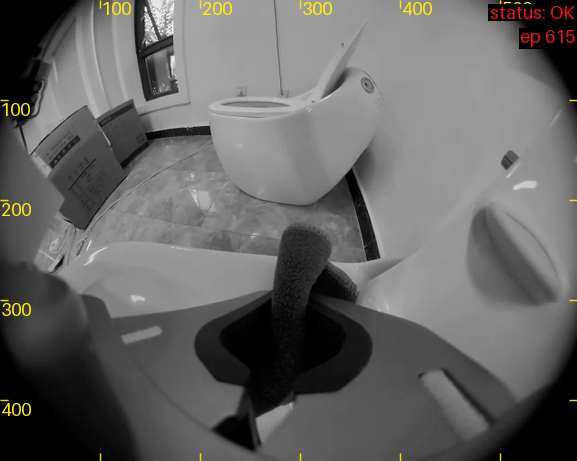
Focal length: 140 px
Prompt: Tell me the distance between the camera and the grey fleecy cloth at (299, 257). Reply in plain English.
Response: The grey fleecy cloth at (299, 257) lies at roughly 3.4 in from the camera.

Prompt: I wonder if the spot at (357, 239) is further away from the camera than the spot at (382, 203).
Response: Yes

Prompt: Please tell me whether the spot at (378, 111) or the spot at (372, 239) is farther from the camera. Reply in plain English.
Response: Out of the spot at (378, 111) and the spot at (372, 239), the one further from the camera is the spot at (372, 239).

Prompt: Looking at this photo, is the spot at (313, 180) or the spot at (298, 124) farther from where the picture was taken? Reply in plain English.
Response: Out of the spot at (313, 180) and the spot at (298, 124), the one further from the camera is the spot at (313, 180).

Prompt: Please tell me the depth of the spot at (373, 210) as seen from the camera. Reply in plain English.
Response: The camera sees the spot at (373, 210) at a depth of 24.3 in.

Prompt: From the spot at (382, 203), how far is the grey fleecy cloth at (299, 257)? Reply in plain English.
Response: The actual distance between the spot at (382, 203) and the grey fleecy cloth at (299, 257) is close to 25.5 in.

